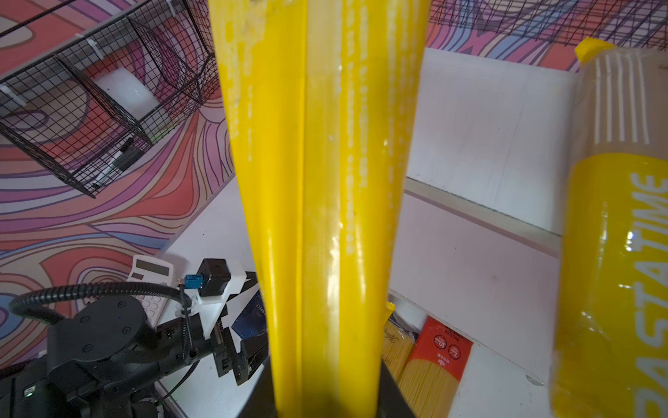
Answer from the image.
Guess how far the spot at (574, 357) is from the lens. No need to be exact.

Approx. 114 mm

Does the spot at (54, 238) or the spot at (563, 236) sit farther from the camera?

The spot at (54, 238)

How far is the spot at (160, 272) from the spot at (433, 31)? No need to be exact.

Approx. 737 mm

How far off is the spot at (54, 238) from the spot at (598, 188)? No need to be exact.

Approx. 749 mm

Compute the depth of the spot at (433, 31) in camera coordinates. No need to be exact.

Approx. 448 mm

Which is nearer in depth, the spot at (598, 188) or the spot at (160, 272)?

The spot at (598, 188)

